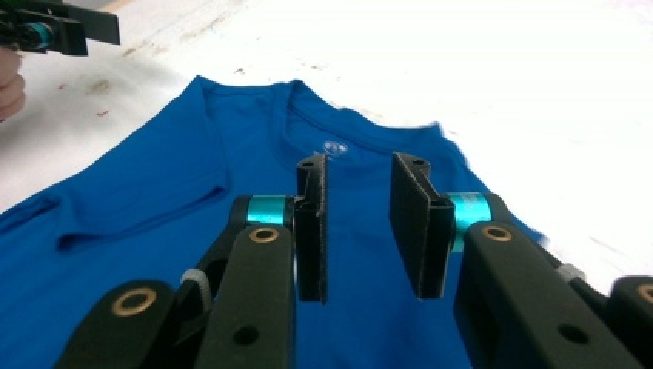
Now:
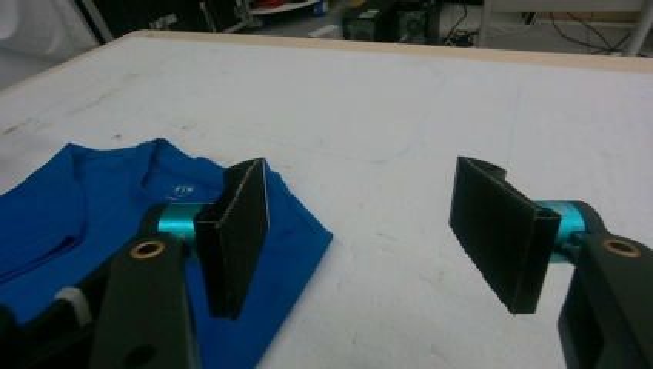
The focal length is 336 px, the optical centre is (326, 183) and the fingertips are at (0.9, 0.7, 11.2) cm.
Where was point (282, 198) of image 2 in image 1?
[462, 174]
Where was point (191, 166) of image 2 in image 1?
[336, 118]
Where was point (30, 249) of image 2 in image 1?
[179, 194]
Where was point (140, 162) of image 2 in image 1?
[278, 106]
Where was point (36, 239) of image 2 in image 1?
[183, 183]
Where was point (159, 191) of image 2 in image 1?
[305, 144]
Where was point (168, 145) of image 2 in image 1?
[305, 88]
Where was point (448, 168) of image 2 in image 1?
out of view
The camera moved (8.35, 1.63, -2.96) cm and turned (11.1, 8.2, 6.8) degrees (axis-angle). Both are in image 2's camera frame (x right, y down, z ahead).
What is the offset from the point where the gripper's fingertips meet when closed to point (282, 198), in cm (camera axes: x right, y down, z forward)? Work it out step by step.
Match in image 1: (462, 174)
Lens distortion: small
Corrected for the turn = (462, 174) rotated by (-11.1, -8.2, -6.8) degrees = (412, 226)
Parallax in x = 412 - 282 = 130 px
Pixels from centre = 412 - 326 = 86 px
Depth = (focal length * move right - pixels from centre * move ahead) / parallax = (336 * 8.35 - 86 * (-2.96)) / 130 = (2805.6 - (-254.56)) / 130 = 3060.16 / 130 = 23.5 cm
Right of the camera = (x - centre x) * depth / focal length = (282 - 326) * 23.5 / 336 = -3.1 cm
Down from the camera = (y - centre y) * depth / focal length = (198 - 183) * 23.5 / 336 = 1.0 cm
From the fingertips = (right, down, depth) - fingertips = (-3.1, 1.0, 23.5) - (0.9, 0.7, 11.2) = (-4.0, 0.3, 12.3) cm
Would closing now pinch that exact spot? no
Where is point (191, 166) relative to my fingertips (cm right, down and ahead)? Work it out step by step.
Match in image 1: (336, 118)
Lens distortion: small
Corrected for the turn = (336, 118) rotated by (-11.1, -8.2, -6.8) degrees = (284, 186)
Parallax in x = 284 - 191 = 93 px
Pixels from centre = 284 - 326 = -42 px
Depth = (focal length * move right - pixels from centre * move ahead) / parallax = (336 * 8.35 - (-42) * (-2.96)) / 93 = (2805.6 - 124.32) / 93 = 2681.28 / 93 = 28.8 cm
Right of the camera = (x - centre x) * depth / focal length = (191 - 326) * 28.8 / 336 = -11.6 cm
Down from the camera = (y - centre y) * depth / focal length = (166 - 183) * 28.8 / 336 = -1.5 cm
From the fingertips = (right, down, depth) - fingertips = (-11.6, -1.5, 28.8) - (0.9, 0.7, 11.2) = (-12.5, -2.2, 17.6) cm
Would closing now pinch that exact spot? no
